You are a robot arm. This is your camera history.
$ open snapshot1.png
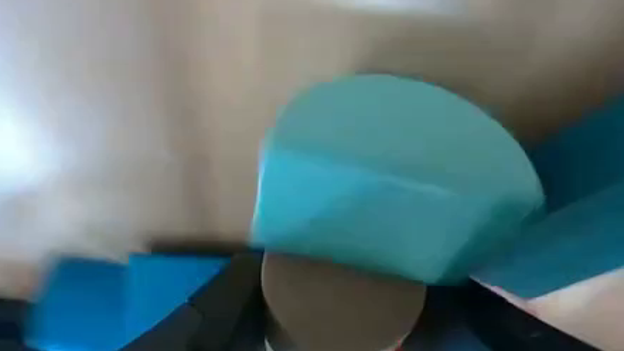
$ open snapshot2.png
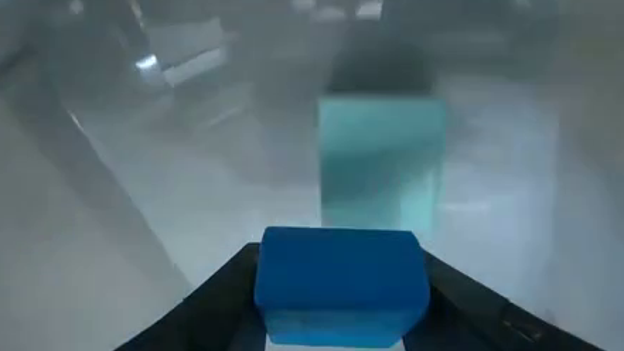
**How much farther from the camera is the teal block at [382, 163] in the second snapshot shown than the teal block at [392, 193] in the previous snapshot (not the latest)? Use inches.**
1.8

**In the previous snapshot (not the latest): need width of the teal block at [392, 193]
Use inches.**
1.5

